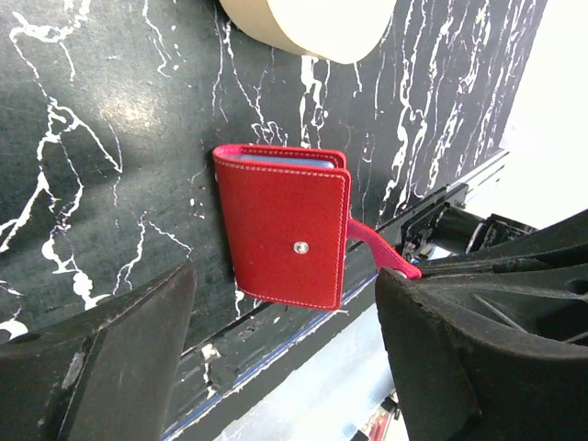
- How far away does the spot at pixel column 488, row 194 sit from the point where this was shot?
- 71.5 centimeters.
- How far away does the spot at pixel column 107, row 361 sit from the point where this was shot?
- 7.8 centimeters.
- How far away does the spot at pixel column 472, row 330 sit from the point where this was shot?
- 7.8 centimeters.
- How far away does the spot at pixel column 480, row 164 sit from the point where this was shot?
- 61.2 centimeters.
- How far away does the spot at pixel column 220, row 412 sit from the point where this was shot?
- 31.8 centimeters.
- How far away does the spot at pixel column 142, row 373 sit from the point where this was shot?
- 9.7 centimeters.
